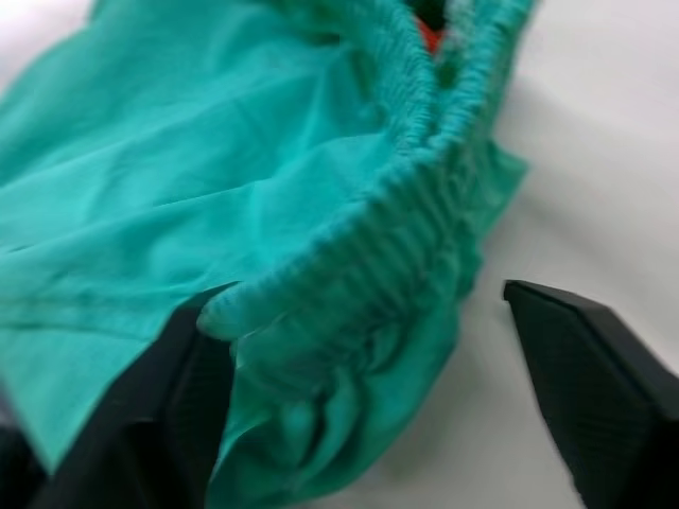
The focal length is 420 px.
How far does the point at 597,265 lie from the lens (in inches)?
4.72

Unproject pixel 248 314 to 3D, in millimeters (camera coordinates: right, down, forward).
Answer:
(-15, 10, 72)

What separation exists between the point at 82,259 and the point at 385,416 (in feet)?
0.321

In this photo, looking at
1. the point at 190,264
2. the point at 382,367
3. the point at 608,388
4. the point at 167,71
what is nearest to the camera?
the point at 608,388

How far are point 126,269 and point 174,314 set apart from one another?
5.5cm

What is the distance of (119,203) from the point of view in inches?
5.18

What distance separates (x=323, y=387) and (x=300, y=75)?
110mm

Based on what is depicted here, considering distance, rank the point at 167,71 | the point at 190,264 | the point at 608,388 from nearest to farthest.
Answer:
the point at 608,388
the point at 190,264
the point at 167,71

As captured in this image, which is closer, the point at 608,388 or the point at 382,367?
the point at 608,388

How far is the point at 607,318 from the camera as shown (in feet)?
0.240

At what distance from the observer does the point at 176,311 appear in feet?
0.246

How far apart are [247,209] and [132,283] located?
0.039 metres

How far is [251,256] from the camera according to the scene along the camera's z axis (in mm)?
112

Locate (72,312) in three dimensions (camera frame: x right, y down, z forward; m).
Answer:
(-0.075, 0.017, 0.119)

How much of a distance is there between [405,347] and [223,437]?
0.041 metres

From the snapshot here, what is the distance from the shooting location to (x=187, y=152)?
0.137 meters

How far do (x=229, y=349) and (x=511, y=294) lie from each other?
0.196 feet

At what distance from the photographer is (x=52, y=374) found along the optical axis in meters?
0.117

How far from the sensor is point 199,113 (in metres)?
0.145

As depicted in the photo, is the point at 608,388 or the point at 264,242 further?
the point at 264,242

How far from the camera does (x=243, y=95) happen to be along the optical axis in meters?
0.147

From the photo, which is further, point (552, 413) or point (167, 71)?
point (167, 71)

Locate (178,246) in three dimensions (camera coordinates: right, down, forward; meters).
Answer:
(-0.045, -0.002, 0.120)
